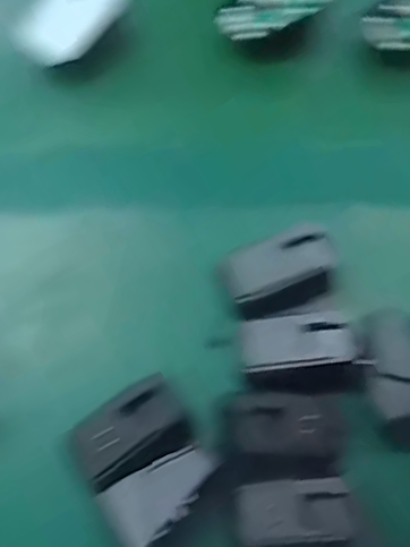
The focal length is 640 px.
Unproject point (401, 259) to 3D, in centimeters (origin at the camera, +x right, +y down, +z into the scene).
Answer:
(14.4, -1.0, 47.3)

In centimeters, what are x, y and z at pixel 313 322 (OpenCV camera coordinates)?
(6.1, 2.8, 36.4)

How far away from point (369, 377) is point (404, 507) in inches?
3.26

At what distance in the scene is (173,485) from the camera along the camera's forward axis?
32.4 cm

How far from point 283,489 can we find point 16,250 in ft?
0.70

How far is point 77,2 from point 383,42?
21.3cm

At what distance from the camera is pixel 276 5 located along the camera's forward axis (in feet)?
1.48

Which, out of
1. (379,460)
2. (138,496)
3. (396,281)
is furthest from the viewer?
(396,281)

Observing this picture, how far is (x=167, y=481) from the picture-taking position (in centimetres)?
32.4

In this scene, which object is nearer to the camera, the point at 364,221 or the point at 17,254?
the point at 17,254

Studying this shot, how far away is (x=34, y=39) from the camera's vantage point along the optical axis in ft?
1.40

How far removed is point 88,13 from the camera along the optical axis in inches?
16.75

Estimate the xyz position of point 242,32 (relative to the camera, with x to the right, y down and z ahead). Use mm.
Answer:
(27, -169, 455)

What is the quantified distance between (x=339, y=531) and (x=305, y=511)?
20mm

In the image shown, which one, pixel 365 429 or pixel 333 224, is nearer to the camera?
pixel 365 429

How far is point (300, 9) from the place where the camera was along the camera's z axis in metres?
0.45

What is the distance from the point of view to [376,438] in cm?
37.9

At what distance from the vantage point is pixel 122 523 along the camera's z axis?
0.31 m

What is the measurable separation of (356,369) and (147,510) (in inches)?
5.40

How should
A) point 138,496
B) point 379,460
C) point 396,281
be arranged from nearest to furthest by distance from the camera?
point 138,496
point 379,460
point 396,281

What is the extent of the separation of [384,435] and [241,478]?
3.58 inches

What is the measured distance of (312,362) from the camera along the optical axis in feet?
1.17

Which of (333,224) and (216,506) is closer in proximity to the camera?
(216,506)
